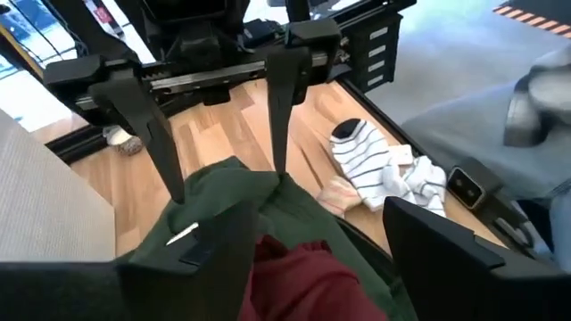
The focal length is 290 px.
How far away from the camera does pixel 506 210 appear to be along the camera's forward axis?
1.057ft

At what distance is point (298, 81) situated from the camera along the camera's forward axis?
204 millimetres

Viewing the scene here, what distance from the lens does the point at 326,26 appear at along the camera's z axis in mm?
197

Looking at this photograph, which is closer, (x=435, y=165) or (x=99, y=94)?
(x=99, y=94)

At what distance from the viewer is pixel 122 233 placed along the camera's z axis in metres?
0.446

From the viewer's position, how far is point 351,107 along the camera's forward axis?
20.13 inches

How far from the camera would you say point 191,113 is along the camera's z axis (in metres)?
0.598

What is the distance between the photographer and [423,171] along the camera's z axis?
0.371 m

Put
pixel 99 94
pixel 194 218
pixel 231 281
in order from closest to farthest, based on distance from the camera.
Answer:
1. pixel 231 281
2. pixel 99 94
3. pixel 194 218

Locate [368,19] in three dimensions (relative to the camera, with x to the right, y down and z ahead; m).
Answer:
(0.180, -0.323, 0.643)

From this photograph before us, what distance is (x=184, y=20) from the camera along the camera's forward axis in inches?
7.14

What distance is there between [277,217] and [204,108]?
40.0 centimetres

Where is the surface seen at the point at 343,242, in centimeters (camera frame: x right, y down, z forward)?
(5.5, 7.8, 28.2)

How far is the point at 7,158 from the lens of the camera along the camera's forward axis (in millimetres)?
297

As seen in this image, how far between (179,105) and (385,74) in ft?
1.749

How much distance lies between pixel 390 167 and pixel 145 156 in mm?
437

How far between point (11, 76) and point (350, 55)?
3095 mm

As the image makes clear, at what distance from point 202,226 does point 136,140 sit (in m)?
0.540

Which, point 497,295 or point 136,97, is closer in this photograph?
point 497,295

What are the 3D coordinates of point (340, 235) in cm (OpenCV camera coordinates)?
(5.2, 7.2, 28.7)

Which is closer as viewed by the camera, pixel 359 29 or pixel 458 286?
pixel 458 286

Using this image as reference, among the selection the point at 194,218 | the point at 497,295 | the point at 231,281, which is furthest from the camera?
the point at 194,218
